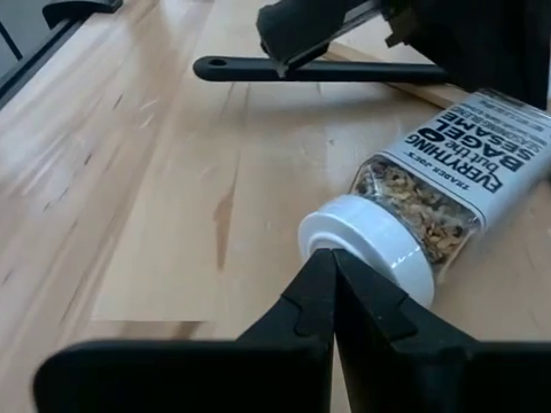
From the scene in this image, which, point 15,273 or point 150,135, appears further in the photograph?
point 150,135

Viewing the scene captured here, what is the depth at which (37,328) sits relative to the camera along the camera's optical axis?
0.428 feet

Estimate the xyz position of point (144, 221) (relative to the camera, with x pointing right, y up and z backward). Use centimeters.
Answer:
(-5.5, -0.7, -16.2)

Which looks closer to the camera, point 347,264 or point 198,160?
point 347,264

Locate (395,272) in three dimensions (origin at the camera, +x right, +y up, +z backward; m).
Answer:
(0.032, -0.018, -0.099)

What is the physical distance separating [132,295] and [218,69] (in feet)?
0.377

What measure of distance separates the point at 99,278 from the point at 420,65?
196 mm

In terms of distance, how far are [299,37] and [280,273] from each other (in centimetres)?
8.7

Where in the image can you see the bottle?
[450, 182]

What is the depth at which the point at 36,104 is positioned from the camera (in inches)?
8.89

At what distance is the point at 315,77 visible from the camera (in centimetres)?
20.1

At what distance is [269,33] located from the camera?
13.5 centimetres

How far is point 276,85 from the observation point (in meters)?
0.239

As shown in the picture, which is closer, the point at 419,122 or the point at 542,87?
the point at 542,87

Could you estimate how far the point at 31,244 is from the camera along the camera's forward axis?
155 mm

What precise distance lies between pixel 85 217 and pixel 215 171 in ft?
0.194

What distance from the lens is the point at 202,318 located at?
0.430 feet

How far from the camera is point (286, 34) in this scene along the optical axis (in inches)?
5.28
